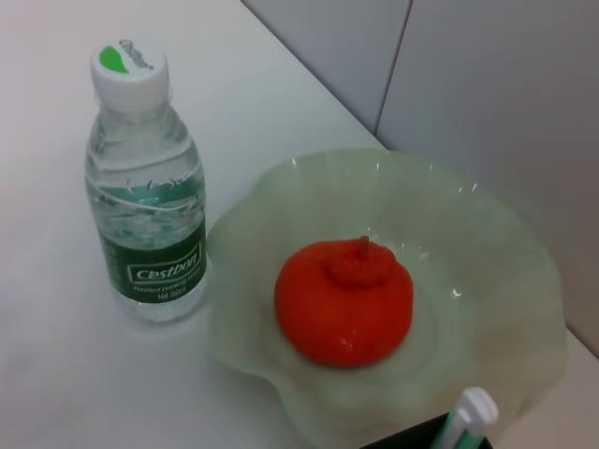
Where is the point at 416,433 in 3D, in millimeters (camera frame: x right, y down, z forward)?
(44, 82, 225)

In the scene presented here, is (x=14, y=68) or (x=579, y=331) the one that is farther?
(x=14, y=68)

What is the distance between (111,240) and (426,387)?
205 mm

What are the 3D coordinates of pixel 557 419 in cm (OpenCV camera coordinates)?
(15.5, 12.0, 35.3)

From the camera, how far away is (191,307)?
0.366m

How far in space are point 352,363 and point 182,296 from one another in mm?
110

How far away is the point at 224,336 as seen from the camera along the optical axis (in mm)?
313

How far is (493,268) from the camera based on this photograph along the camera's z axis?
0.379 meters

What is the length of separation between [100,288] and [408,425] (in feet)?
0.703

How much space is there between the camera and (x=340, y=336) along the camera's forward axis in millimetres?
323

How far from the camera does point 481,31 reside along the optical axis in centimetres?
36.5

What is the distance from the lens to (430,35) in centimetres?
40.5

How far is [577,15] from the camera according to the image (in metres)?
0.307

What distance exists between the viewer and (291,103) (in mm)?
525

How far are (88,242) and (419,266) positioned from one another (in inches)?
9.29

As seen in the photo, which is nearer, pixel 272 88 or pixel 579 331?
pixel 579 331

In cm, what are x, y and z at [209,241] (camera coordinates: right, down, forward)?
(-5.8, 1.0, 34.3)

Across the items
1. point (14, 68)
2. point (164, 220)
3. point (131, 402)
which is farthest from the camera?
point (14, 68)

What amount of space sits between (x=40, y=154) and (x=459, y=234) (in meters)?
0.326

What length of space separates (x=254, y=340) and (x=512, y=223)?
18.7cm

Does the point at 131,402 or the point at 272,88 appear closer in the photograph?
the point at 131,402

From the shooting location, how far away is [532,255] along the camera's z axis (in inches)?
14.39

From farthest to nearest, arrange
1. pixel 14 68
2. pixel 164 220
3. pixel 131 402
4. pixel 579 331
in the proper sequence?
pixel 14 68 > pixel 579 331 > pixel 131 402 > pixel 164 220
